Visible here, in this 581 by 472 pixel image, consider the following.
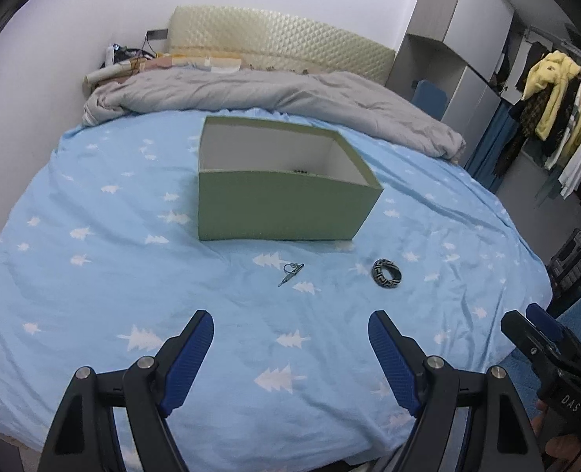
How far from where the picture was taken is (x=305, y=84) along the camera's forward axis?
2.476ft

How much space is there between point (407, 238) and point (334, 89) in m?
1.043

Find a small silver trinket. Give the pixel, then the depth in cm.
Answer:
(291, 274), 30.6 cm

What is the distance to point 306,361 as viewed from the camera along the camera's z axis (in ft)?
0.746

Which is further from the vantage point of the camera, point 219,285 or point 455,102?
point 455,102

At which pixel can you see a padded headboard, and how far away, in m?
(279, 43), 1.357 m

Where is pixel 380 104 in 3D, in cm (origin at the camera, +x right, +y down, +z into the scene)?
(45.2, -67.0, 103.4)

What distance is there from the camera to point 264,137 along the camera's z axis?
402mm

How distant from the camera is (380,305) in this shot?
304mm

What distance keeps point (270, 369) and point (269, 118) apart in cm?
69.2

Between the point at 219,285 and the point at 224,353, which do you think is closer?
the point at 224,353

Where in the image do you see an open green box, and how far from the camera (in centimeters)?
(279, 204), 30.0 centimeters

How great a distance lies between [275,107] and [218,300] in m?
0.697

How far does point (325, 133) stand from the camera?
42.2 cm

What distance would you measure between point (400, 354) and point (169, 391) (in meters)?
0.084

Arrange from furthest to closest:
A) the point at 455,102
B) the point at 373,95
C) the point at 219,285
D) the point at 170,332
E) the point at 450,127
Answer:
the point at 450,127
the point at 455,102
the point at 373,95
the point at 219,285
the point at 170,332

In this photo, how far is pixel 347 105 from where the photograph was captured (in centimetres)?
77.8

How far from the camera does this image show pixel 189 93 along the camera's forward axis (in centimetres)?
60.8

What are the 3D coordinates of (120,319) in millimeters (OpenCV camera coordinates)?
(-186, 88, 203)

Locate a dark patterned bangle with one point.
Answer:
(387, 273)

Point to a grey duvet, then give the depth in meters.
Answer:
(256,94), 0.683 meters

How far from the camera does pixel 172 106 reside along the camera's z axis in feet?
1.975
